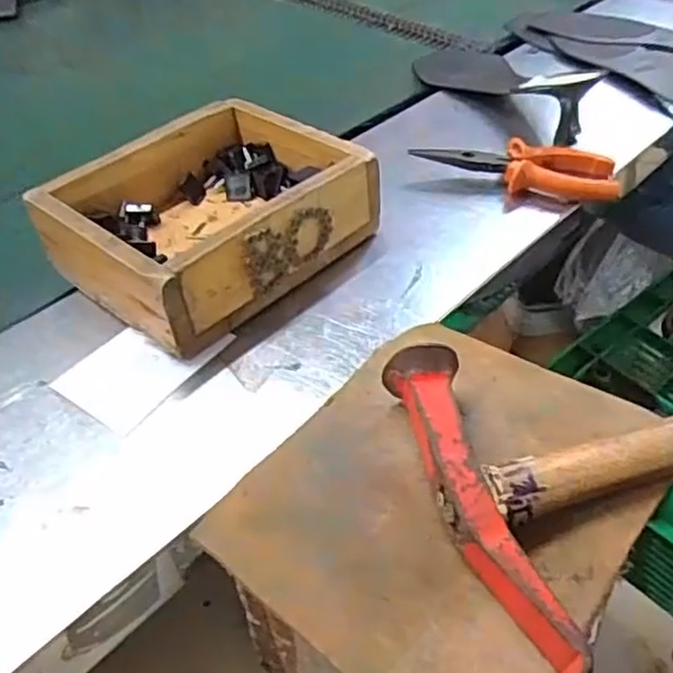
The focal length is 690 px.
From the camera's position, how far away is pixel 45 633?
303 millimetres

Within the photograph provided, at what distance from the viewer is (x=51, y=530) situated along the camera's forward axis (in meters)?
0.340

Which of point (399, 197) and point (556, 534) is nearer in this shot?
point (556, 534)

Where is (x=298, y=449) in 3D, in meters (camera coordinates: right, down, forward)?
(-0.018, 0.053, 0.323)

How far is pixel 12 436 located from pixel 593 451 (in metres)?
0.298

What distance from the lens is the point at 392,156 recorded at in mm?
550

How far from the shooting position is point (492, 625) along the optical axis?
0.862ft

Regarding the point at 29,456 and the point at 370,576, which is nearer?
the point at 370,576

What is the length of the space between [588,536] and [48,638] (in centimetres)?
23.7

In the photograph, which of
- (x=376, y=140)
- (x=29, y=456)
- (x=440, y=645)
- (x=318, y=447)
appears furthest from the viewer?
(x=376, y=140)

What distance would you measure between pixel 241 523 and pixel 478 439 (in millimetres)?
115

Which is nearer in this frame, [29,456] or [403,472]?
[403,472]

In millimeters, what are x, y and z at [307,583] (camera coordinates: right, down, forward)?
(-12, 100, 279)

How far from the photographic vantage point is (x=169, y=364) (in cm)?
41.5

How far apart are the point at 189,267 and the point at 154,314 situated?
0.039 metres

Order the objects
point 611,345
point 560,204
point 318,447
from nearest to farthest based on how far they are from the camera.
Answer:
point 318,447 < point 560,204 < point 611,345

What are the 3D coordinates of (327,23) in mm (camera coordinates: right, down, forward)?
(-11, -386, 849)

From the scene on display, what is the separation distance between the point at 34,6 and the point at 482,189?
0.710 metres

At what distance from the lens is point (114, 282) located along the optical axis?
1.369 ft

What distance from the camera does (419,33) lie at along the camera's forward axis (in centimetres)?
78.6

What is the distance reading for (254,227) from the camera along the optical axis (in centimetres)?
40.4

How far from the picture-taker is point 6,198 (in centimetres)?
56.6

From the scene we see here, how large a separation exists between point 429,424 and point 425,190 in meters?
0.283
